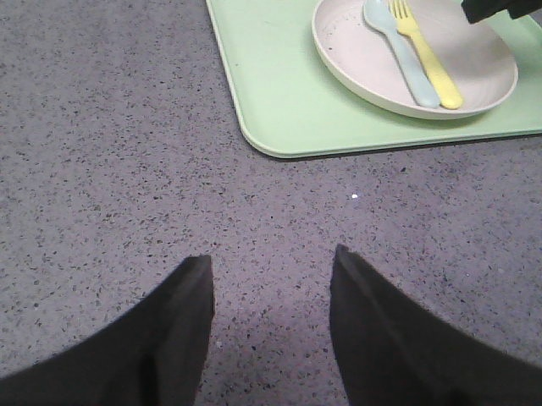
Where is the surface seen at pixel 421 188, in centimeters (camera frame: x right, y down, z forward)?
(11.6, 0.3, 32.3)

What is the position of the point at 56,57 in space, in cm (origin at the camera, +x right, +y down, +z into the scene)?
(-18.0, -10.6, 35.0)

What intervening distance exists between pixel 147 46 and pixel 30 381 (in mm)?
359

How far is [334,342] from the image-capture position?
0.368 feet

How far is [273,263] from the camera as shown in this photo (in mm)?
269

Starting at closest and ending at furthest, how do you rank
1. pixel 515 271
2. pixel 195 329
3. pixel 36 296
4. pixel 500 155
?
pixel 195 329
pixel 36 296
pixel 515 271
pixel 500 155

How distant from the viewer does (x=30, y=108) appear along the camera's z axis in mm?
314

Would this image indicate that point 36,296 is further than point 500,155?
No

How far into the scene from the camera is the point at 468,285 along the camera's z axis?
279mm

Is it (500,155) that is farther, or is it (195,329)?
(500,155)

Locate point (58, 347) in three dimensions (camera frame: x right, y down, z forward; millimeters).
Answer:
(-113, 87, 222)

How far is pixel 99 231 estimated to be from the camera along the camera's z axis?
0.264m

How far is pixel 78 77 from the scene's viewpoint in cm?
34.1

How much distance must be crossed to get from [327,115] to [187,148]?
0.122 meters

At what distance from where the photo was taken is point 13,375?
2.51 inches

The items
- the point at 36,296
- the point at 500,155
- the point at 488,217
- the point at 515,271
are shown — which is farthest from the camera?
the point at 500,155

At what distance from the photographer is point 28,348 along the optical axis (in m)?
0.220

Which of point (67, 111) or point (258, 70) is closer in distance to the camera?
point (67, 111)

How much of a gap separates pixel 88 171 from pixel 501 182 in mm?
317

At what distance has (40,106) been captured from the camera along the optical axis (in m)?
0.316

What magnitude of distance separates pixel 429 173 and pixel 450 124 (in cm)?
6.3

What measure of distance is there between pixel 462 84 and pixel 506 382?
1.279ft

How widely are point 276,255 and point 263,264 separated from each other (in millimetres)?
11
